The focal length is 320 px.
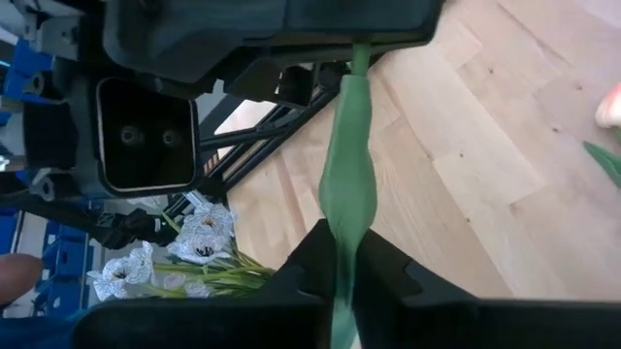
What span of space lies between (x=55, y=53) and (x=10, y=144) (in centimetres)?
3.7

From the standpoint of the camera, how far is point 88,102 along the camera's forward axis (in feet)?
0.374

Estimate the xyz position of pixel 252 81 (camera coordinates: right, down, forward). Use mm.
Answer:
(-23, -38, 125)

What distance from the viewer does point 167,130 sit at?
139mm

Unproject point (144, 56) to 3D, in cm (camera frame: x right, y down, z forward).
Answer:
(-4.7, -3.4, 8.7)

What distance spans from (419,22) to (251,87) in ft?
0.251

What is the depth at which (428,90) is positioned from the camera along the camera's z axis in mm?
460

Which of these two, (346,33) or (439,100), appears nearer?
(346,33)

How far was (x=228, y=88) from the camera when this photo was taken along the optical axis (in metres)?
0.120

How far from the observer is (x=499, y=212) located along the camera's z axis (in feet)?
1.198

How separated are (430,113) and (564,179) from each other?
18.0 cm

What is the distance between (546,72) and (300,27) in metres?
0.415

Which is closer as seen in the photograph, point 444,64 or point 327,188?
point 327,188

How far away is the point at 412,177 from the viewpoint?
443 mm

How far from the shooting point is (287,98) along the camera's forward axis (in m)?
0.183

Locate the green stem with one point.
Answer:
[348,184]

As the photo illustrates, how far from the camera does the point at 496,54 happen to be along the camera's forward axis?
1.344ft

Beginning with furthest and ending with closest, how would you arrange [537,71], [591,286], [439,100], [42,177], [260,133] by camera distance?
[260,133], [439,100], [537,71], [591,286], [42,177]
